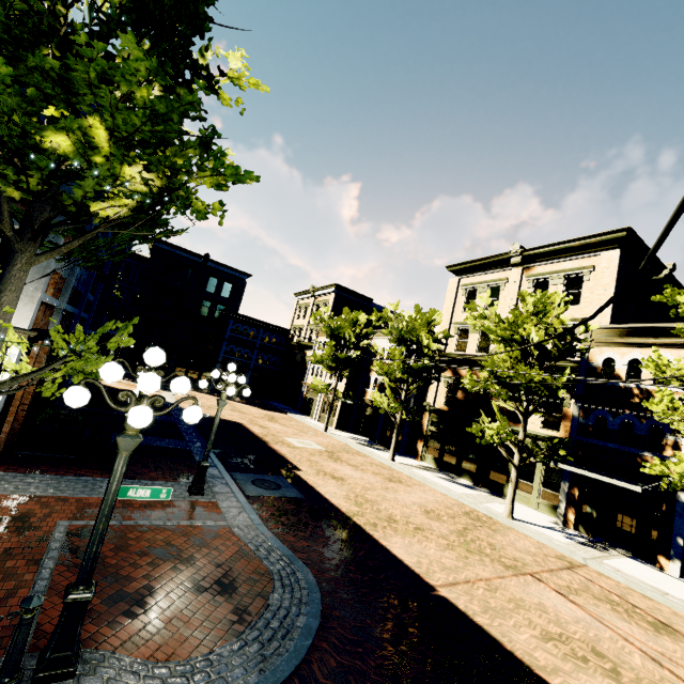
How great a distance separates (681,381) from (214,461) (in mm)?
16138

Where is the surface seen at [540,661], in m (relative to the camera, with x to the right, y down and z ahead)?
(3.62, 5.83, 6.25)

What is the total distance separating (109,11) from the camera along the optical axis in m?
4.00

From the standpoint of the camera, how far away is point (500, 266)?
2355cm

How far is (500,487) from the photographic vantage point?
19.5 m

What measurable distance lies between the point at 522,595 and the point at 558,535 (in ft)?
24.2

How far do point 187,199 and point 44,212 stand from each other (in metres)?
1.82

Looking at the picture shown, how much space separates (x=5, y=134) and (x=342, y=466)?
16995mm

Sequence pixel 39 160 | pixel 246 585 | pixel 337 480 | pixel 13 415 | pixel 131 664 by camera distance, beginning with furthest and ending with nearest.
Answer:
pixel 337 480, pixel 13 415, pixel 246 585, pixel 131 664, pixel 39 160

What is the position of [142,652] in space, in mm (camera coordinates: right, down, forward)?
(-2550, 3972, 4375)

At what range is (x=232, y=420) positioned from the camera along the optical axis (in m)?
23.3

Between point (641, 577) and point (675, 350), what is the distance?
29.7ft

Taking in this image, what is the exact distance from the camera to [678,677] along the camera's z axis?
679 cm

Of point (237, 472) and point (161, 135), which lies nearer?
point (161, 135)

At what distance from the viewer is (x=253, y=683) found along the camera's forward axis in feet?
14.2

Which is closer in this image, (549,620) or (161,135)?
(161,135)

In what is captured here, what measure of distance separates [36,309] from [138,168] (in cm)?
513

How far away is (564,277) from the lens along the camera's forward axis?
65.0 ft

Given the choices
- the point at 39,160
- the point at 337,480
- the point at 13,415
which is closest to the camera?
the point at 39,160

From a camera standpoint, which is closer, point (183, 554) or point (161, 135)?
point (161, 135)

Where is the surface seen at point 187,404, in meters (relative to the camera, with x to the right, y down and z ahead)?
(-11.47, 4.64, 25.41)

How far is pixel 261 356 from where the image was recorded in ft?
147

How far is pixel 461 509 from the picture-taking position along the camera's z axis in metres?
15.1
